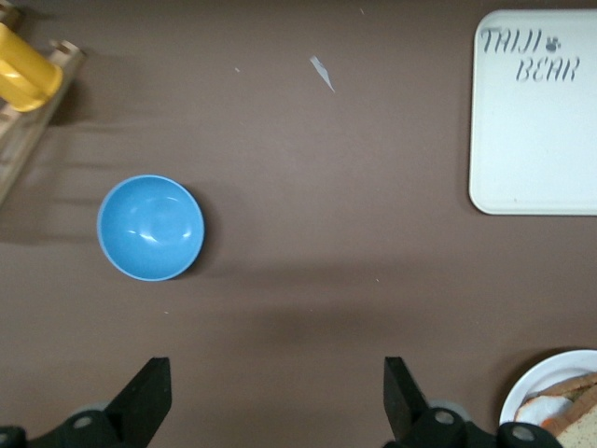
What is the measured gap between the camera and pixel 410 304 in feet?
1.652

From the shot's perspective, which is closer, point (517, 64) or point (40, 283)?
point (517, 64)

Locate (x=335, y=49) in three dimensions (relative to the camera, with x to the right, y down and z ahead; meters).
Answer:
(0.046, -0.240, 0.482)

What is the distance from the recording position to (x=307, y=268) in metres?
0.503

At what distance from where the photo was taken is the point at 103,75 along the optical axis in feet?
1.611

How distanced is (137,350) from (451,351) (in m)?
0.447

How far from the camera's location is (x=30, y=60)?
0.404 meters

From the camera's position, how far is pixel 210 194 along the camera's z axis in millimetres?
499

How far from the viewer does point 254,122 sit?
1.612 ft

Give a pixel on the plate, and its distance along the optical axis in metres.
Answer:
[551,381], 0.492 metres

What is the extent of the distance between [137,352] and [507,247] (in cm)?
54.3

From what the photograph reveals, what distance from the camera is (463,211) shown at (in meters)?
0.493

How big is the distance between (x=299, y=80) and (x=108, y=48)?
265 mm

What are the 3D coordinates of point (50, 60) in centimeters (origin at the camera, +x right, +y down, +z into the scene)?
(-32.1, -21.5, 46.0)

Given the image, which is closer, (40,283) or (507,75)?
(507,75)

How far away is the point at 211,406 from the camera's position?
1.706ft

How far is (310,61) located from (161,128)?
8.73 inches
